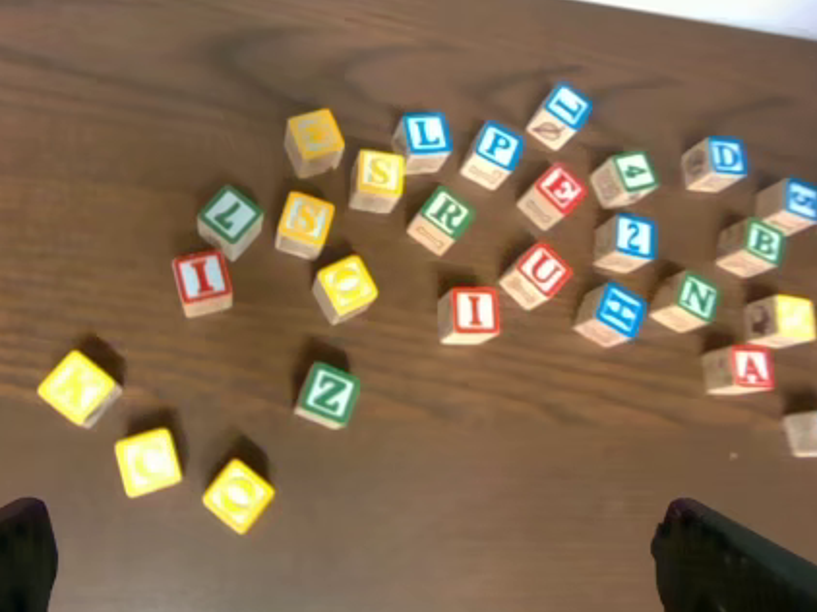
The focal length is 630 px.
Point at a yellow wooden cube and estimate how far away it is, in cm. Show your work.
Pixel: (779, 322)
Endpoints: (781, 295), (781, 347)
Apparent span = 347 - 295 = 52 px
Actual span: about 3.8 cm
Depth = focal length * actual span / apparent span = 630 * 3.8 / 52 = 46.0 cm
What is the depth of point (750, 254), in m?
0.46
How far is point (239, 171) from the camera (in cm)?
42.9
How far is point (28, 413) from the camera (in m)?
0.37
